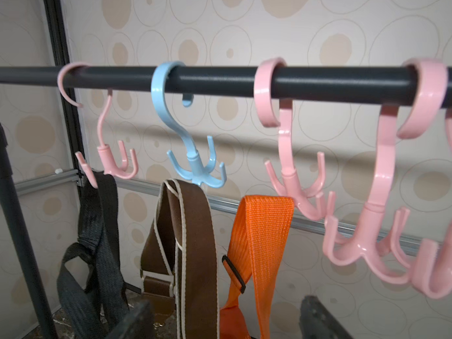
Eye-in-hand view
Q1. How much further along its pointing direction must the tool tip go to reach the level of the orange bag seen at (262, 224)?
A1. Approx. 8.0 cm.

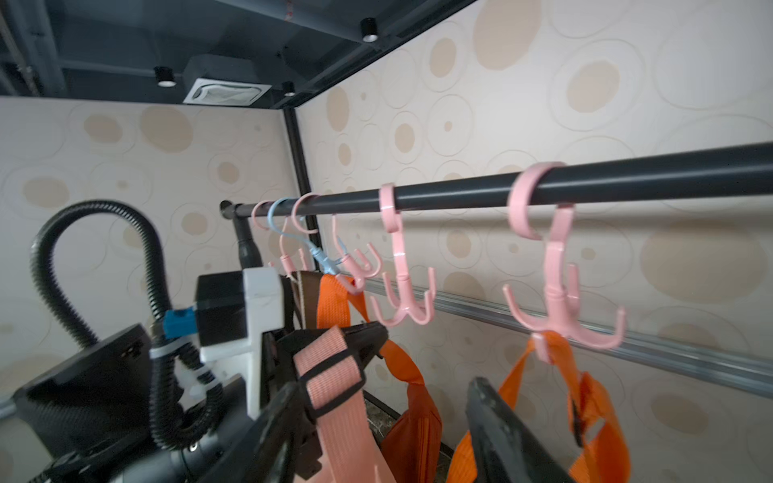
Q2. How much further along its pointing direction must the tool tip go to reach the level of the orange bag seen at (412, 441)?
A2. Approx. 19.4 cm.

